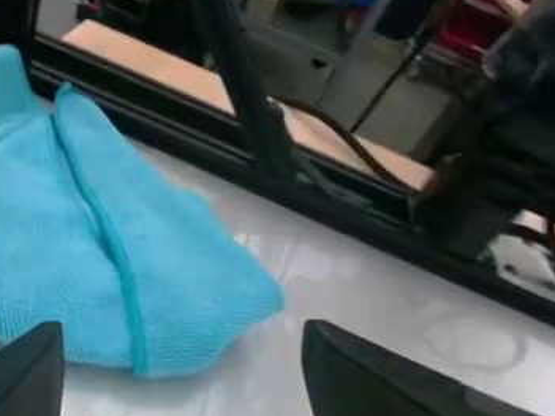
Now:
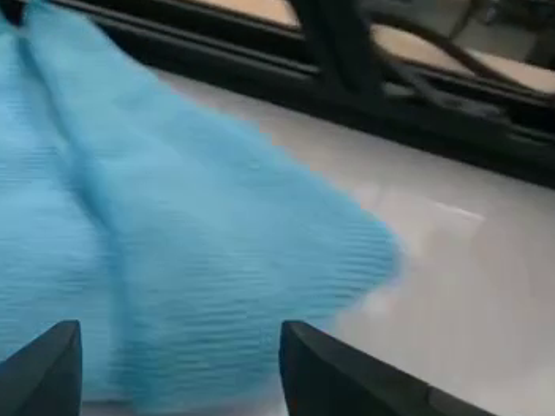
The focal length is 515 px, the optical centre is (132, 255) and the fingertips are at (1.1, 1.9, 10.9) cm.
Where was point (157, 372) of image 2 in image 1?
[149, 354]
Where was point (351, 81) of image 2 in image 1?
[274, 169]
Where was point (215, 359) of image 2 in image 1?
[180, 349]
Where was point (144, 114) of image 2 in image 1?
[139, 188]
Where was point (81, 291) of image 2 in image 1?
[106, 304]
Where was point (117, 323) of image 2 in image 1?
[127, 324]
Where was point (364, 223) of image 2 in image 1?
[264, 279]
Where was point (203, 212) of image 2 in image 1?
[176, 265]
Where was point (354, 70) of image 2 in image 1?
[277, 163]
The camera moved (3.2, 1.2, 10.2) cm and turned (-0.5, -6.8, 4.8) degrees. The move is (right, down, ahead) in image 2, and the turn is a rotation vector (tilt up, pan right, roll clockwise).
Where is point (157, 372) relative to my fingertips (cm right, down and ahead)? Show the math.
Match in image 1: (149, 354)
Lens distortion: small
Corrected for the turn = (149, 354) rotated by (0.5, 6.8, -4.8) degrees = (219, 346)
Disparity in x = 219 - 157 = 62 px
Pixels from centre = 219 - 132 = 87 px
Depth = (focal length * move right - pixels from centre * move ahead) / disparity = (515 * 3.2 - 87 * 10.2) / 62 = (1648 - 887.4) / 62 = 760.6 / 62 = 12.3 cm
Right of the camera = (x - centre x) * depth / focal length = (157 - 132) * 12.3 / 515 = 0.6 cm
Down from the camera = (y - centre y) * depth / focal length = (372 - 255) * 12.3 / 515 = 2.8 cm
Offset = (right, down, depth) - fingertips = (0.6, 2.8, 12.3) - (1.1, 1.9, 10.9) = (-0.5, 0.9, 1.4) cm
If I closed now, would that point be between the fingertips? maybe
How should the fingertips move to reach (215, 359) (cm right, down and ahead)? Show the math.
Match in image 1: (180, 349)
Lens distortion: small
Corrected for the turn = (180, 349) rotated by (0.5, 6.8, -4.8) degrees = (250, 339)
Disparity in x = 250 - 215 = 35 px
Pixels from centre = 250 - 132 = 118 px
Depth = (focal length * move right - pixels from centre * move ahead) / disparity = (515 * 3.2 - 118 * 10.2) / 35 = (1648 - 1203.6) / 35 = 444.4 / 35 = 12.7 cm
Right of the camera = (x - centre x) * depth / focal length = (215 - 132) * 12.7 / 515 = 2.0 cm
Down from the camera = (y - centre y) * depth / focal length = (359 - 255) * 12.7 / 515 = 2.6 cm
Offset = (right, down, depth) - fingertips = (2.0, 2.6, 12.7) - (1.1, 1.9, 10.9) = (0.9, 0.7, 1.8) cm
If I closed now, would that point be between the fingertips? no
